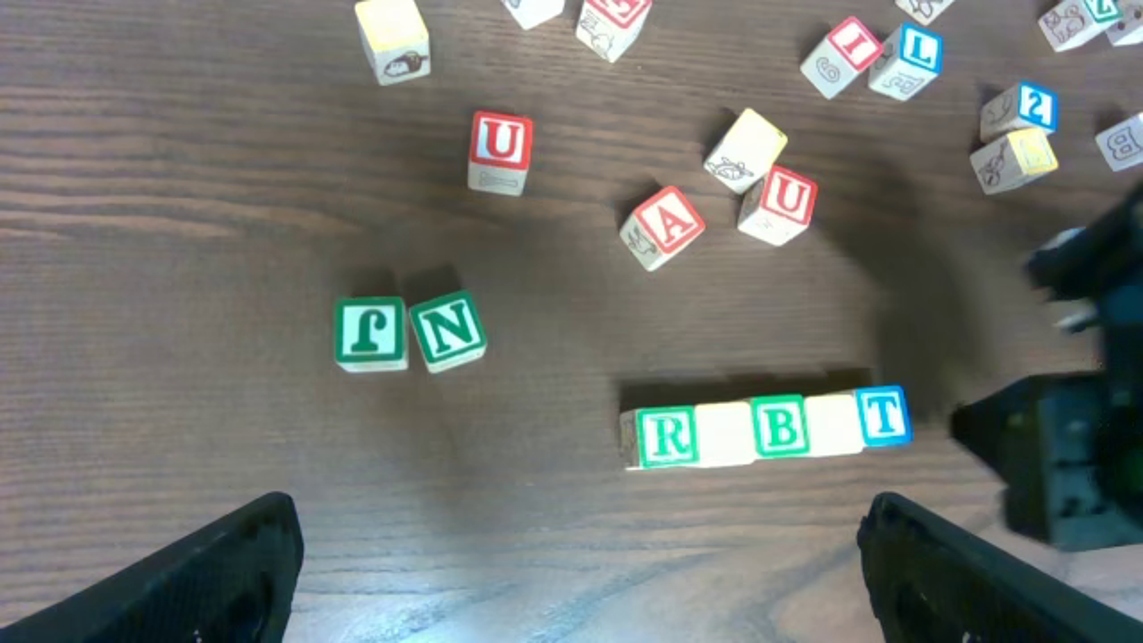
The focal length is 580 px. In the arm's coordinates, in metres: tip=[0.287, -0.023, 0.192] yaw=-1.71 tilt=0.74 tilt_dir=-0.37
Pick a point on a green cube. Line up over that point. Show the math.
Green cube: at (370, 329)
Where the gripper would land: (489, 492)
Offset right in the image ~ -0.058 m
Offset up in the image ~ 0.072 m
Image right, in the arm's axes = (cos(yaw), sin(yaw)) = (cos(-1.71), sin(-1.71)) = (-0.139, -0.990)
Image up, in the arm's axes = (-sin(yaw), cos(yaw)) = (0.990, -0.139)
Move = offset right * image right + offset up * image up = -0.058 * (-0.139, -0.990) + 0.072 * (0.990, -0.139) = (0.079, 0.047) m
New position = tip + move = (0.287, -0.023) + (0.079, 0.047) = (0.366, 0.024) m
Distance to move = sqrt(0.079**2 + 0.047**2) = 0.092 m
Lined up before moving (within 0.02 m)? 0.092 >= 0.02, so no
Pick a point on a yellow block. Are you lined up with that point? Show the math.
Yellow block: at (1029, 143)
Where the gripper would land: (489, 492)
Offset right in the image ~ 0.323 m
Offset up in the image ~ 0.214 m
Image right, in the arm's axes = (cos(yaw), sin(yaw)) = (cos(-1.71), sin(-1.71)) = (-0.139, -0.990)
Image up, in the arm's axes = (-sin(yaw), cos(yaw)) = (0.990, -0.139)
Move = offset right * image right + offset up * image up = 0.323 * (-0.139, -0.990) + 0.214 * (0.990, -0.139) = (0.167, -0.350) m
New position = tip + move = (0.287, -0.023) + (0.167, -0.350) = (0.454, -0.373) m
Distance to move = sqrt(0.167**2 + (-0.350)**2) = 0.388 m
Lined up (within 0.02 m)? 0.388 >= 0.02, so no
